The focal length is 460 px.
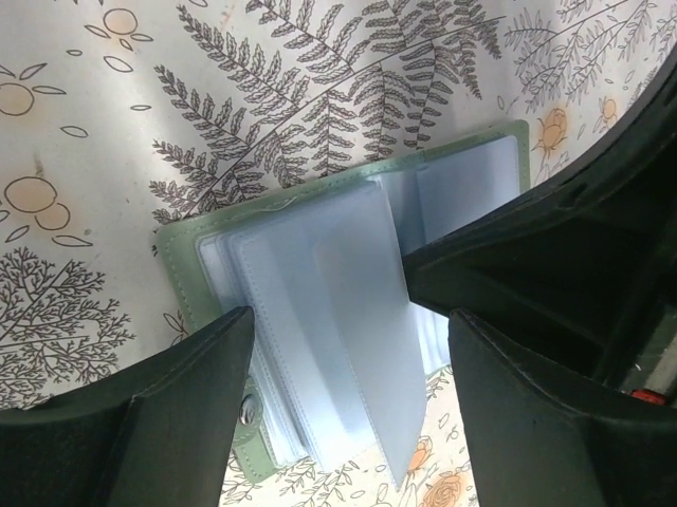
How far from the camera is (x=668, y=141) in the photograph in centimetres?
9.5

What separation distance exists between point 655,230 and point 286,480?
0.161 m

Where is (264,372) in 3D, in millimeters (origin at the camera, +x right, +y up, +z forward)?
(-27, -44, 168)

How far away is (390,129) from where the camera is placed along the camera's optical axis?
172mm

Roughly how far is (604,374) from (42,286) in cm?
16.3

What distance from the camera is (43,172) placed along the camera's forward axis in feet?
0.407

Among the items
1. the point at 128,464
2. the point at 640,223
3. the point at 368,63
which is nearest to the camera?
the point at 128,464

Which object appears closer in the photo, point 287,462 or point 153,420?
point 153,420

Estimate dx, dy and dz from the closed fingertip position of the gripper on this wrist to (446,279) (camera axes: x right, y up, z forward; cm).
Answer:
(3.4, 1.1, 1.2)

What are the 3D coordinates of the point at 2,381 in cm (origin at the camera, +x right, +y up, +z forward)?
(-9.4, -3.6, 13.1)

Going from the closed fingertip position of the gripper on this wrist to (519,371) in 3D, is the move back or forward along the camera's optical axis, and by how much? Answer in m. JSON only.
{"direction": "back", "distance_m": 0.060}

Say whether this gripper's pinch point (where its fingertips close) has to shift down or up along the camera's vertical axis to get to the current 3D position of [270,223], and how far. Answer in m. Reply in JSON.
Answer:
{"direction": "up", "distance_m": 0.030}

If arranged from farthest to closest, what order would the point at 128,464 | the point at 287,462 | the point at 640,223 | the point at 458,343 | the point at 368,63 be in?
the point at 287,462, the point at 368,63, the point at 458,343, the point at 640,223, the point at 128,464

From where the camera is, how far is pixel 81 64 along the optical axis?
0.123 meters

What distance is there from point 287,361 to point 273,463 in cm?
4.7

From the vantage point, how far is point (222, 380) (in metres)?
0.117

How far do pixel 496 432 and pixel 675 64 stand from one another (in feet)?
0.332

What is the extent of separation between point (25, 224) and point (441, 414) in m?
0.190

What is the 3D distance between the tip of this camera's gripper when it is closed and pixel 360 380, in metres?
0.045

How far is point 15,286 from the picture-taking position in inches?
5.00

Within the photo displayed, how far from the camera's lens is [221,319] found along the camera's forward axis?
13.0 cm

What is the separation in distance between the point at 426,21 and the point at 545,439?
0.498 feet

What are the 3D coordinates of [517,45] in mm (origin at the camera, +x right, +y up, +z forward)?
(77, 89, 192)

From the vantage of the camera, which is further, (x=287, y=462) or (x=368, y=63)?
(x=287, y=462)

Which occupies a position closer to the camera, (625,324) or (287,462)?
(625,324)

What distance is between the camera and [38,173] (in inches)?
4.87

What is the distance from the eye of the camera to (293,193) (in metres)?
0.159
